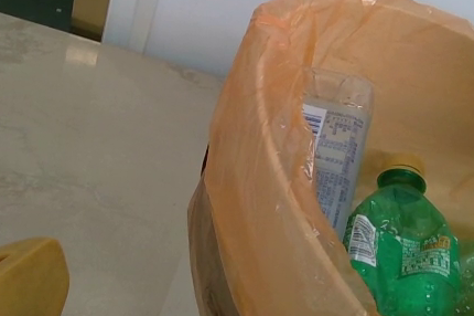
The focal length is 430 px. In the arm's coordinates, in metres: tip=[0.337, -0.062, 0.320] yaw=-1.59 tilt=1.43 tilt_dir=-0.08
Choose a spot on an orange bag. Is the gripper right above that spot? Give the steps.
Orange bag: pixel (255, 198)
Spot straight below the gripper: below the image
Gap right in the image ~ -0.001 m
Gap up in the image ~ 0.027 m
Image right, in the arm's axes = (cos(yaw), sin(yaw)) = (cos(-1.59), sin(-1.59)) = (-0.019, -1.000)
Image up, in the arm's axes = (-sin(yaw), cos(yaw)) = (1.000, -0.019)
Move = gap right * image right + gap up * image up = -0.001 * (-0.019, -1.000) + 0.027 * (1.000, -0.019) = (0.027, 0.000) m
Target = tip + move = (0.337, -0.062) + (0.027, 0.000) = (0.364, -0.062) m
Length of the move = sqrt(0.027**2 + 0.000**2) = 0.027 m
Lined up (within 0.02 m)? 0.027 >= 0.02, so no
